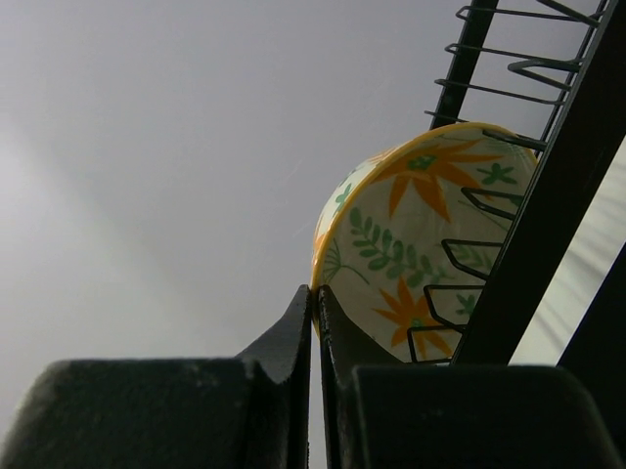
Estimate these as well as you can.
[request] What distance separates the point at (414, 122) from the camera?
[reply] 39.0 centimeters.
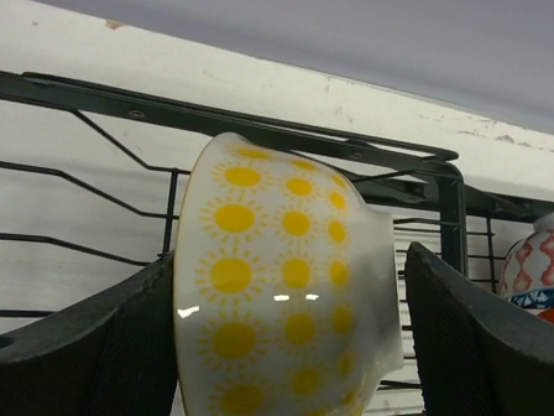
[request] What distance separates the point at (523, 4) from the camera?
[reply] 27.8 centimeters.
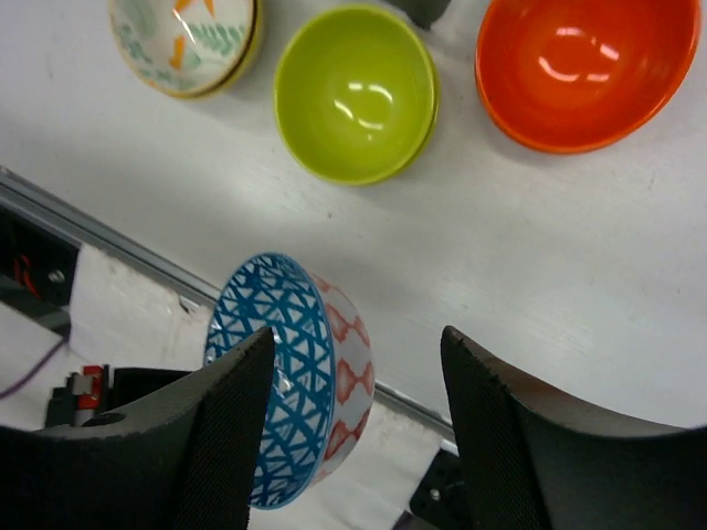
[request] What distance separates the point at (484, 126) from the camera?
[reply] 32.4 centimeters.
